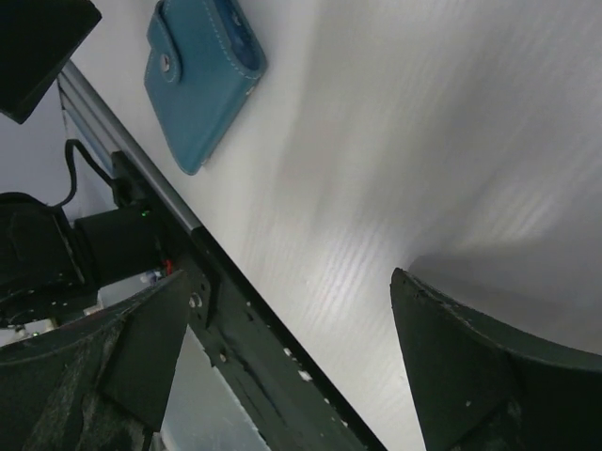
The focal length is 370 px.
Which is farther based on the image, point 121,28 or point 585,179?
point 121,28

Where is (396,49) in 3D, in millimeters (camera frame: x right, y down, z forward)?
(33, -61, 125)

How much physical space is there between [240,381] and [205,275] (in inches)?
3.80

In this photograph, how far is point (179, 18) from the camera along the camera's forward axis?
19.2cm

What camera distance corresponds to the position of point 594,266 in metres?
0.100

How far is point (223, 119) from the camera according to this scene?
19.7 cm

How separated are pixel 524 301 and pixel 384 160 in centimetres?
6.8

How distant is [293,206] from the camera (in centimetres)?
19.3

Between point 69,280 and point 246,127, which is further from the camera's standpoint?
point 69,280

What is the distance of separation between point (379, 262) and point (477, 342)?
0.259ft

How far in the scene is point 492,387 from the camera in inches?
2.94

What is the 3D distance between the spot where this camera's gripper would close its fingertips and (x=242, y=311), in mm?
135

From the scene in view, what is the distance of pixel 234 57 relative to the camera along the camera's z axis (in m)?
0.169

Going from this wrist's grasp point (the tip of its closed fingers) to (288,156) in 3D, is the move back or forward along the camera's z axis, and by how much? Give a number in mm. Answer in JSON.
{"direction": "forward", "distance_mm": 35}

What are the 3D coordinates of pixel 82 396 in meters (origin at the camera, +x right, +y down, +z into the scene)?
(-0.044, 0.034, 0.073)

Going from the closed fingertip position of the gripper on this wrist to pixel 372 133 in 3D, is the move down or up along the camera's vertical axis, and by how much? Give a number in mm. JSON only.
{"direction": "up", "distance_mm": 57}

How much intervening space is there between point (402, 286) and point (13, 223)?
26.9 cm

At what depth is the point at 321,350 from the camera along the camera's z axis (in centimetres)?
21.4

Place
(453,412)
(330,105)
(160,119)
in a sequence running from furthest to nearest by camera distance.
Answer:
(160,119) → (330,105) → (453,412)

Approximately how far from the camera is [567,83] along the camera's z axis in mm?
93

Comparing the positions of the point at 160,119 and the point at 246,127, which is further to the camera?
the point at 160,119

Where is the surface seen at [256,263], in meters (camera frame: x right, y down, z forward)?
(-0.029, 0.023, 0.240)

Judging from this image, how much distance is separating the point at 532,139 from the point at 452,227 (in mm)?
38

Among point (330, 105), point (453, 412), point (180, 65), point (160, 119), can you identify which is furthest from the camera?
point (160, 119)

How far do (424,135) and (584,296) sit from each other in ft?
0.223

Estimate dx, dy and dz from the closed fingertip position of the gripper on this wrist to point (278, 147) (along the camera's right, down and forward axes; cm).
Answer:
(-0.8, -6.2, 3.9)

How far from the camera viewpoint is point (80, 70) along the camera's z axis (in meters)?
0.429
